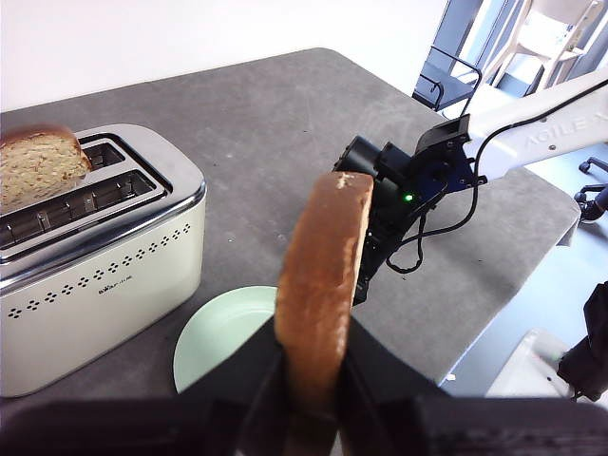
Camera-to-upright brown-crusted bread slice seen at column 322, row 286 range?
=> 9 centimetres
